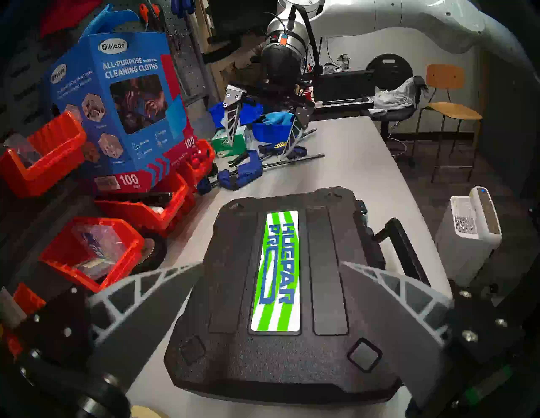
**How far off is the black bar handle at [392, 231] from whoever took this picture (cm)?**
Approximately 24.5 centimeters.

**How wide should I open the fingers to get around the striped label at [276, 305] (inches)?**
1.7 inches wide.

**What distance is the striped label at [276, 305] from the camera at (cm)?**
Close to 18.5 centimeters.

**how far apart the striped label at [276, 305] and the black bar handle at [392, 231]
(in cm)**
~17.1 centimeters

